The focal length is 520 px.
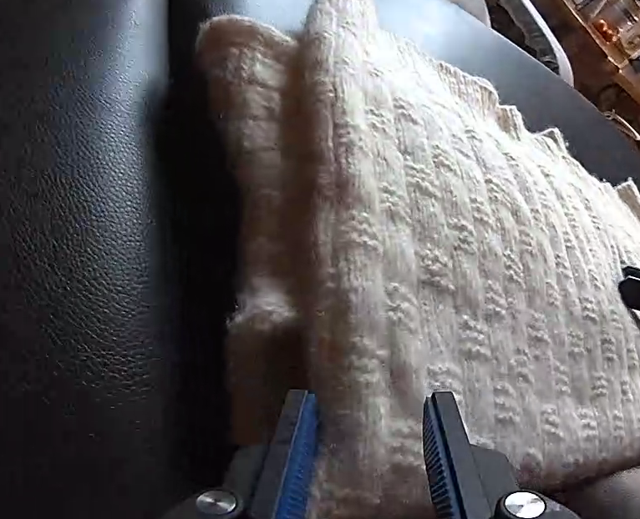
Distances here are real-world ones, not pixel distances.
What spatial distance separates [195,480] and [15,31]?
0.592 ft

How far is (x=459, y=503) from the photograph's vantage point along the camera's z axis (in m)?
0.08

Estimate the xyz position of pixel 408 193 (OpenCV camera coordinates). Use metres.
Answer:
(0.030, -0.022, 0.171)

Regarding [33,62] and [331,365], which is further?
[33,62]

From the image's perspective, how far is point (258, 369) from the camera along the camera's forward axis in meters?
0.14

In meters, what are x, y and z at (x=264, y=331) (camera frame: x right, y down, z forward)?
(-0.015, 0.020, 0.140)

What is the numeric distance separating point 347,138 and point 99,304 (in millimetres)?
94

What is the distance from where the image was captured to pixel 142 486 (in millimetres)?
129

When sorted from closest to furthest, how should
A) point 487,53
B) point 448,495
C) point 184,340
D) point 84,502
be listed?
point 448,495 → point 84,502 → point 184,340 → point 487,53

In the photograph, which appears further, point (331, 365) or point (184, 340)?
point (184, 340)

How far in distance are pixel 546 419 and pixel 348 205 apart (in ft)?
0.35

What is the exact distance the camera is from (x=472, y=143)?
0.714 feet

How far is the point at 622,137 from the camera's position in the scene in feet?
2.42

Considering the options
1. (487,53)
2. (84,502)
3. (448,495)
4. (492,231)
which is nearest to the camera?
(448,495)

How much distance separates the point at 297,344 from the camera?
0.14 m

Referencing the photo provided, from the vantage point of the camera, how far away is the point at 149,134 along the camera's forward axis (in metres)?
0.19

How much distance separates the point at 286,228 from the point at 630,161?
73.6 centimetres

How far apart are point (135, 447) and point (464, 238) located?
12.9 cm

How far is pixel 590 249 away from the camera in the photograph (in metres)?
0.24

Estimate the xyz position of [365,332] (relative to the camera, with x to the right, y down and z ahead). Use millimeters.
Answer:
(12, 19, 134)

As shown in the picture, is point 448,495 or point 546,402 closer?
point 448,495

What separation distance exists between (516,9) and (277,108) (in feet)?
2.91

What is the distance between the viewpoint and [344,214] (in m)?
0.15
